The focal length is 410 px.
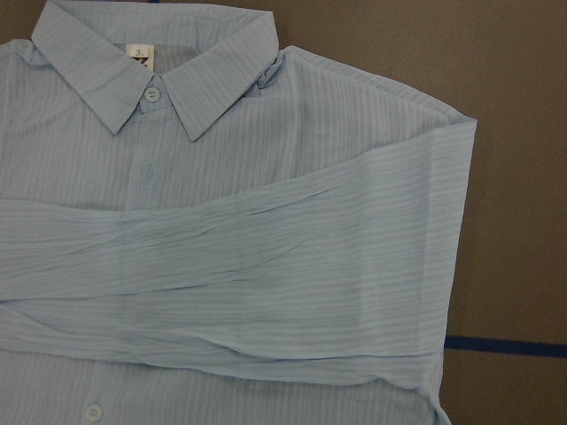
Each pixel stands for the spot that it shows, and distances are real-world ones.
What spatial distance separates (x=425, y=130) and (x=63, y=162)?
0.985ft

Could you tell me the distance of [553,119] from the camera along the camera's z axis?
32.9 cm

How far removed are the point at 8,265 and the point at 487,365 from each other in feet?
1.255

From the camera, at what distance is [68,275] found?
32.6 cm

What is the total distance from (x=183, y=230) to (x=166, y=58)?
0.150 m

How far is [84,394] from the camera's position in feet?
1.017

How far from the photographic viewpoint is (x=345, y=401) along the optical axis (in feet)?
0.997

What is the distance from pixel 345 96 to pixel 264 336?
0.202 meters

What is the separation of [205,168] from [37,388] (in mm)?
213

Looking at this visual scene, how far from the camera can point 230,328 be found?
0.310 meters

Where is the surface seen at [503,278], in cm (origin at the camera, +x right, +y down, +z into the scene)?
(16.7, 5.1, 31.3)

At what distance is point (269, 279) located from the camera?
0.318 meters

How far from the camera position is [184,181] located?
0.336 meters

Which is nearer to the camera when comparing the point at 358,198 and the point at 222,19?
the point at 358,198

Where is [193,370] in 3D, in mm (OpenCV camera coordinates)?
(-68, 119, 307)

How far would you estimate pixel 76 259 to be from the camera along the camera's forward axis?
0.327 meters

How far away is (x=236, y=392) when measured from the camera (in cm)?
30.6

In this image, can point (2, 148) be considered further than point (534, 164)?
Yes

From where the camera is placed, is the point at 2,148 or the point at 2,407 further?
the point at 2,148

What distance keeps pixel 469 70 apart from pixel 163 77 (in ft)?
0.839

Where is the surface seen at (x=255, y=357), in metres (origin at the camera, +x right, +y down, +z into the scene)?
(-0.022, 0.108, 0.304)
